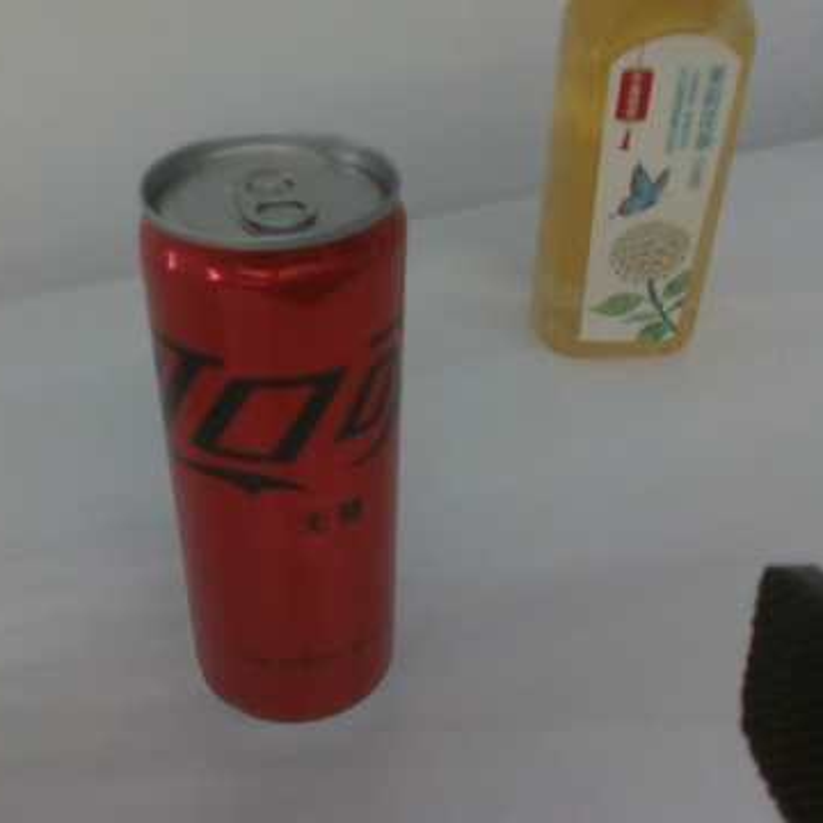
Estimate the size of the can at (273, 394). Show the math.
Real size ≈ 14.8 cm
Opposite edges: (273, 136), (273, 718)
Size in the image = 718 - 136 = 582 px
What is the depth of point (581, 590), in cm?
32.4
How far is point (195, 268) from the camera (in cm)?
20.2
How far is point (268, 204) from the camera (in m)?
0.212
